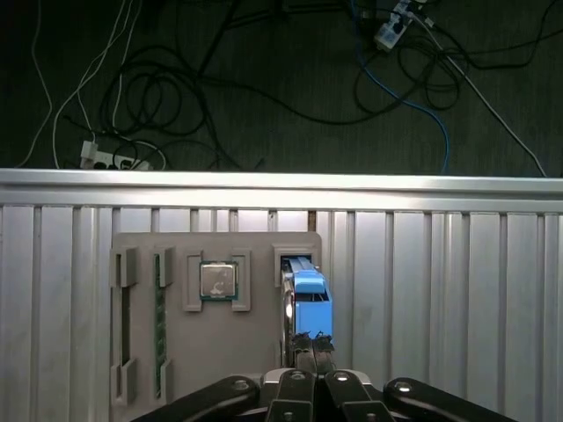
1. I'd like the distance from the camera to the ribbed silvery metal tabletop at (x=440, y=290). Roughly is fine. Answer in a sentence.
From where the picture was taken, the ribbed silvery metal tabletop at (x=440, y=290) is about 353 millimeters away.
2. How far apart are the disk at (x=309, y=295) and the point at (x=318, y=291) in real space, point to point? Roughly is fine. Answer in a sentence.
The distance of the disk at (x=309, y=295) from the point at (x=318, y=291) is about 7 millimeters.
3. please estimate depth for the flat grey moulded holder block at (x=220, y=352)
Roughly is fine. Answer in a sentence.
The camera is separated from the flat grey moulded holder block at (x=220, y=352) by 343 millimeters.
